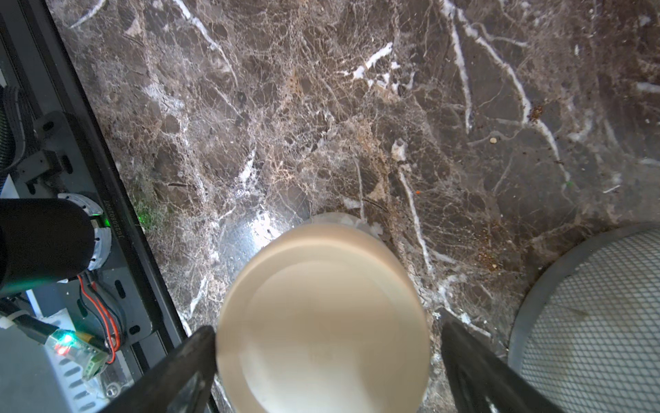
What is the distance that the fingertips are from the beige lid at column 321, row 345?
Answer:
13 mm
